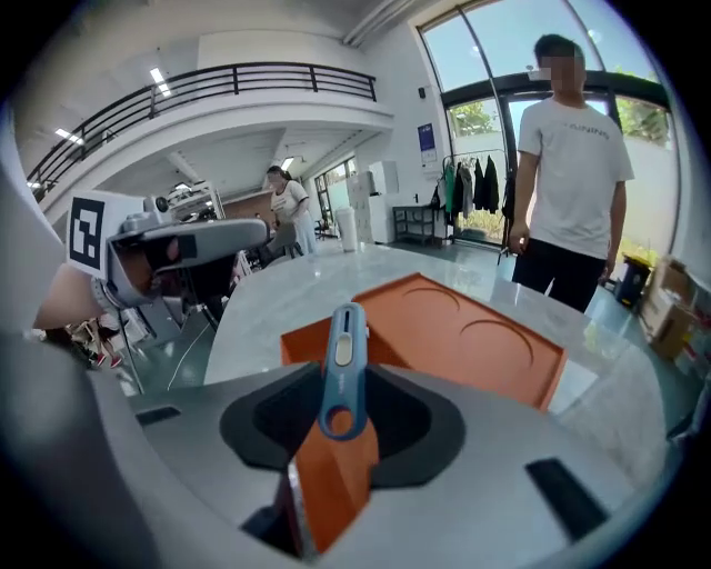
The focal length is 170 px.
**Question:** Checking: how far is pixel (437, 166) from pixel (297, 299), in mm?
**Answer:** 3184 millimetres

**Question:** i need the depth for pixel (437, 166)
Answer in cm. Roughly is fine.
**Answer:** 228 centimetres

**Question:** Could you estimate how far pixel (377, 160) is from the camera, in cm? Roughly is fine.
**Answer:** 323 centimetres

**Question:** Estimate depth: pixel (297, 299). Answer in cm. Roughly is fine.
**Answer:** 43 centimetres

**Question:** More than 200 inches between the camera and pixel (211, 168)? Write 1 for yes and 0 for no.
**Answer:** 0

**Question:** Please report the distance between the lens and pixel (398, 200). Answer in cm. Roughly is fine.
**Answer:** 323 centimetres

